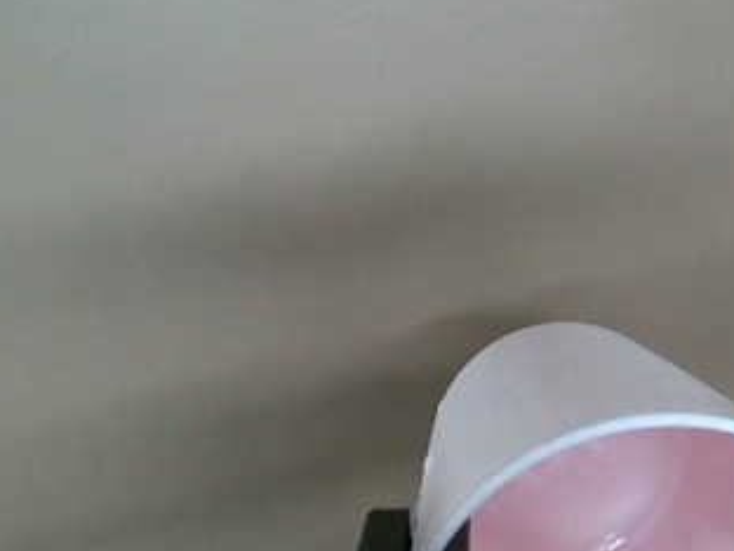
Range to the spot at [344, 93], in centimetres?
About 25.6 cm from the camera.
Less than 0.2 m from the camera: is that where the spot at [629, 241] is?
nope
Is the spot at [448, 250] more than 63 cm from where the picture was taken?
nope
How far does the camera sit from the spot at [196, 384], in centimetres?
The spot at [196, 384] sits about 27.8 cm away.
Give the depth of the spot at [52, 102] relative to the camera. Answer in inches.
Estimated at 10.1 in.
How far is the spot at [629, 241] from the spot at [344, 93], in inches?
approx 3.7 in
